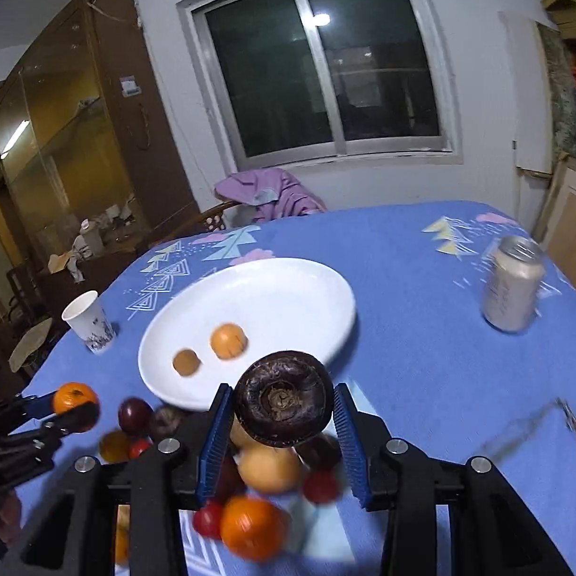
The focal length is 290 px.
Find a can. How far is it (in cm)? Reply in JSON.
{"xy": [509, 301], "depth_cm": 22.9}
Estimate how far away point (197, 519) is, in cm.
16.6
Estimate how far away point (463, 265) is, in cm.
35.7
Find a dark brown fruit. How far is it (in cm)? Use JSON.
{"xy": [283, 399], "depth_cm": 12.0}
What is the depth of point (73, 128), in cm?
93.0
